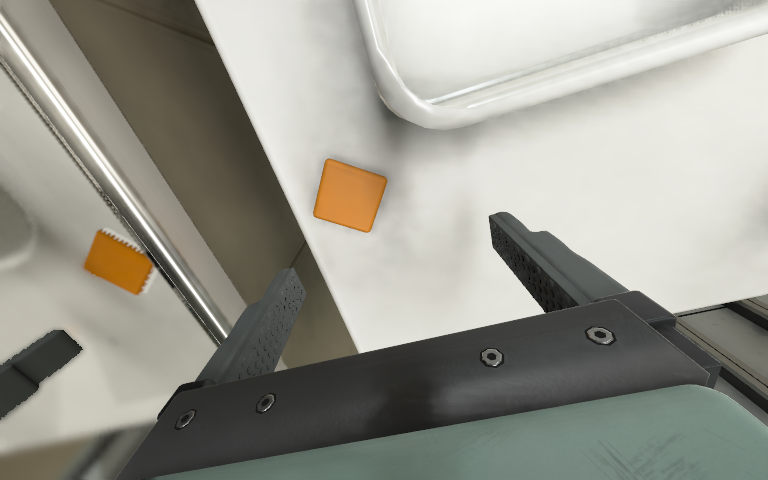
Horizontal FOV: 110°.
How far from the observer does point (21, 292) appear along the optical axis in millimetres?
108

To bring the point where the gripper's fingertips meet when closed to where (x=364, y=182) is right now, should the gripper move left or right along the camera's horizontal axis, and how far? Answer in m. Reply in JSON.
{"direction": "left", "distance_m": 0.020}

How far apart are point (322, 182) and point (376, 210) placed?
0.161 feet

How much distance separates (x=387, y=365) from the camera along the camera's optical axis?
60mm

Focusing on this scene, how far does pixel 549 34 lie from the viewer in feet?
0.564

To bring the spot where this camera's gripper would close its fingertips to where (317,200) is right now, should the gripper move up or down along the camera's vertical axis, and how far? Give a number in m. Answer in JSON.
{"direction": "up", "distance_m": 0.042}

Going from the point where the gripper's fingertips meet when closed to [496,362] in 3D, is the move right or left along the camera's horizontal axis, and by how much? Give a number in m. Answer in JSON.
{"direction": "right", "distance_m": 0.018}

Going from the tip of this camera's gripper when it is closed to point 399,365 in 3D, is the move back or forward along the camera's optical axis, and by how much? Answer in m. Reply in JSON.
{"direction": "back", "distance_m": 0.093}

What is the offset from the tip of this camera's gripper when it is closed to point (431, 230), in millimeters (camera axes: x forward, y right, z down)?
(90, 39, -18)

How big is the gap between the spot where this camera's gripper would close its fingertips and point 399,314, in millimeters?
149

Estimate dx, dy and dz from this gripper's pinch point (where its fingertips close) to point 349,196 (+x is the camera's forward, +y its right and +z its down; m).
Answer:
(0.068, -0.032, -0.045)

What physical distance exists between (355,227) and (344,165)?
0.172 ft

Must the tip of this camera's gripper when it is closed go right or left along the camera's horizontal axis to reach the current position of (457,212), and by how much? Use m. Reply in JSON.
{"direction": "right", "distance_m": 0.060}

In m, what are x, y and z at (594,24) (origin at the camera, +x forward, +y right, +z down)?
(0.170, 0.133, -0.136)

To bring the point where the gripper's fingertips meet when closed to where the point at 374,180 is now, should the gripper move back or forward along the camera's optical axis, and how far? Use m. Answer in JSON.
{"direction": "forward", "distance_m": 0.062}

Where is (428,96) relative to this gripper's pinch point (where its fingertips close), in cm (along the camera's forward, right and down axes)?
(3.5, 2.7, -10.9)

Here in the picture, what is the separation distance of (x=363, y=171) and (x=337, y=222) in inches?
1.93

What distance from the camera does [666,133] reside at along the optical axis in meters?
0.207

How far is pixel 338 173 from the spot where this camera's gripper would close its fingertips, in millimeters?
95

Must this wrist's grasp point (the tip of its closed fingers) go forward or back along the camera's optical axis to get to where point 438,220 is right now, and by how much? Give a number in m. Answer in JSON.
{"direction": "forward", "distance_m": 0.085}
